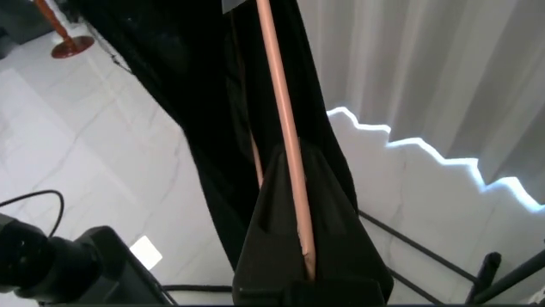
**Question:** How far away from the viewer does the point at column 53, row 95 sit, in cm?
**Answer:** 200.3 centimetres.

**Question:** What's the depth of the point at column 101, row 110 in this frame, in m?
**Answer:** 1.797 metres.

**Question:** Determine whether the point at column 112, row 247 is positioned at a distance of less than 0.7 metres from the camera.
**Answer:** Yep.

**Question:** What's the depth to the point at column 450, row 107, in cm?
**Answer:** 114.3 centimetres.

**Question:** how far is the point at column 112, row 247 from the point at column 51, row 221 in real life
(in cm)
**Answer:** 114.5 centimetres.

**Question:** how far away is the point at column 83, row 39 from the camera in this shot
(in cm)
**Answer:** 243.1 centimetres.

